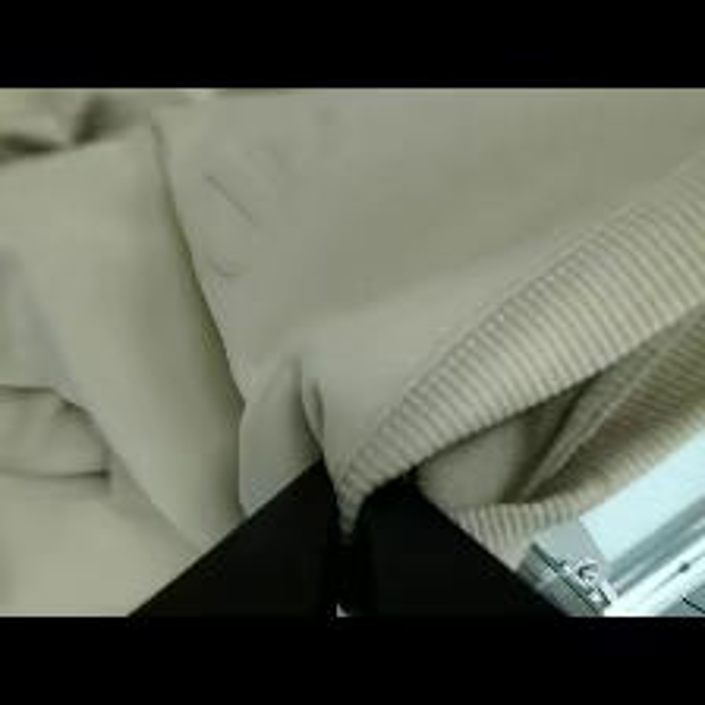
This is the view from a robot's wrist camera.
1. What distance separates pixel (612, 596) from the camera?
around 17.6 in
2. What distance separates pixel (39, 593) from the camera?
around 14.6 in
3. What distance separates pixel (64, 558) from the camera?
around 14.7 in
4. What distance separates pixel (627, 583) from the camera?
around 18.4 in
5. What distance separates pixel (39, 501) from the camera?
around 14.5 in
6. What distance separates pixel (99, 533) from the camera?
around 14.9 in
